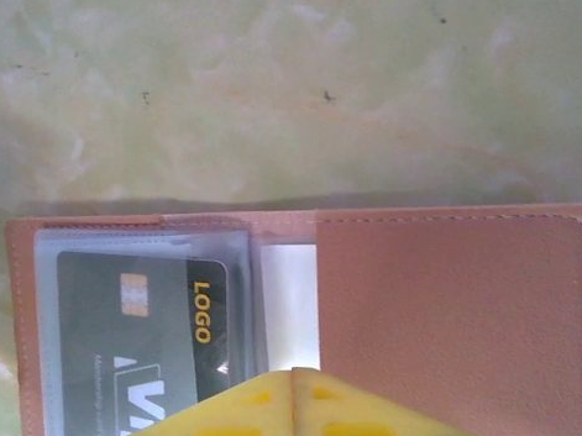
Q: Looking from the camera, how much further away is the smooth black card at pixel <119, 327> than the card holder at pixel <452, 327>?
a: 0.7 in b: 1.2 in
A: b
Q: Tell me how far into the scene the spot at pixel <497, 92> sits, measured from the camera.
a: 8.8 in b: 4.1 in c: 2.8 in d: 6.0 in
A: b
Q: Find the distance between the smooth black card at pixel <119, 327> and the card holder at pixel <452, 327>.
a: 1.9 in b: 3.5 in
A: b
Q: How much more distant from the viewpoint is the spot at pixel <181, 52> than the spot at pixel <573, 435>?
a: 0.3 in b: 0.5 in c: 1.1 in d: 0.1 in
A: c
